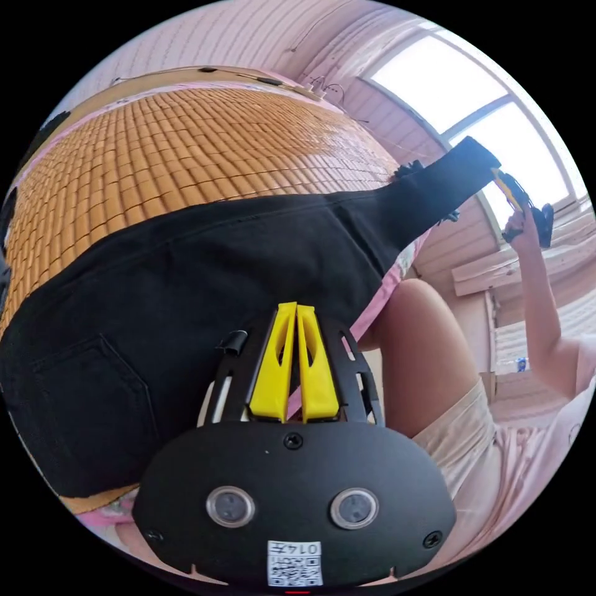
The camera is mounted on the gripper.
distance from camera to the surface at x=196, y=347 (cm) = 14.2
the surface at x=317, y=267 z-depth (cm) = 22.8
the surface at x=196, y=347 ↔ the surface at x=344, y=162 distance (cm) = 56.9
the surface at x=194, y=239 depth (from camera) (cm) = 15.6
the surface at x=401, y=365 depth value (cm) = 29.4
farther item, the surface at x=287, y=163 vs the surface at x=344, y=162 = surface at x=344, y=162
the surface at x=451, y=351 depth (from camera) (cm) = 23.9
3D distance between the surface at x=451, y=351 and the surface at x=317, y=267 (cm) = 28.6
